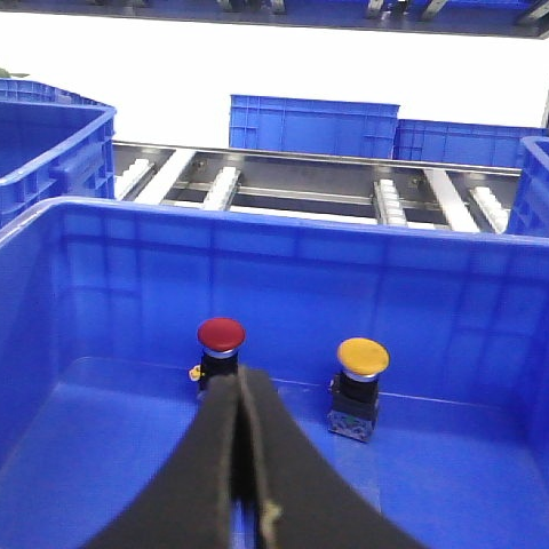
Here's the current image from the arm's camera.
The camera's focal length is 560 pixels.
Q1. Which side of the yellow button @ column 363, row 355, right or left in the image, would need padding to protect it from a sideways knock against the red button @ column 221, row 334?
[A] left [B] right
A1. A

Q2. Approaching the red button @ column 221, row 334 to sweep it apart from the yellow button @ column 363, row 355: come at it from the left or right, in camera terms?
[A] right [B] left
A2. A

